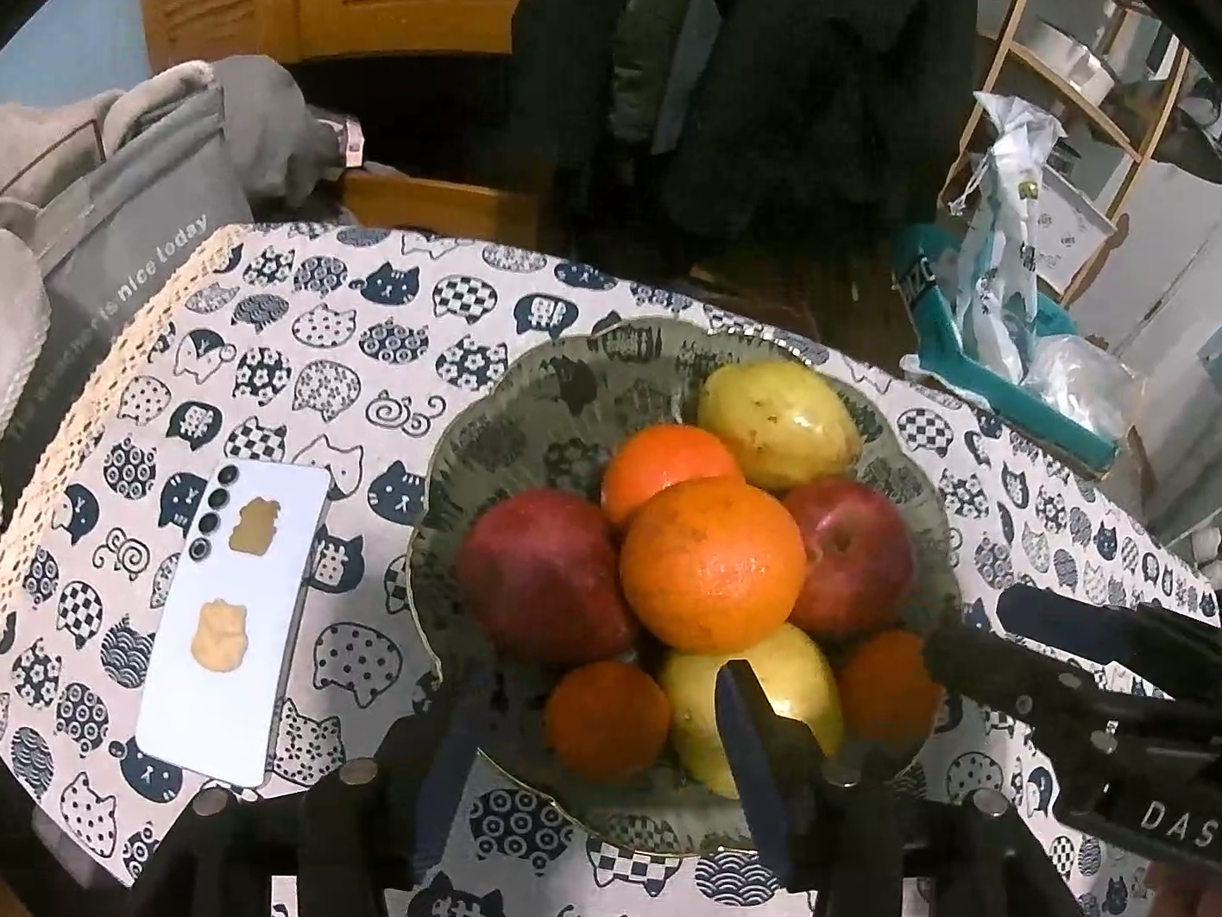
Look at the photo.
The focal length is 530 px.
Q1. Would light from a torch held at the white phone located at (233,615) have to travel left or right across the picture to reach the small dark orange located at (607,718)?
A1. right

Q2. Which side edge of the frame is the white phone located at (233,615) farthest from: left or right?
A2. right

